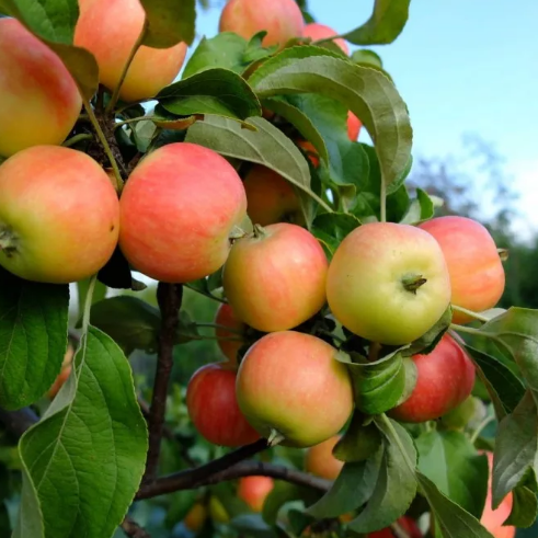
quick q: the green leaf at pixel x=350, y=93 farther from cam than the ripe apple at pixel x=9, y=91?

Yes

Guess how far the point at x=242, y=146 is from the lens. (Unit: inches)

18.8in

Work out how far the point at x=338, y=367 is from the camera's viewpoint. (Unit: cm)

44.3cm

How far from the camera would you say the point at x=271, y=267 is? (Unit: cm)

44.3cm

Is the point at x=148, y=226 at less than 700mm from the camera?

Yes

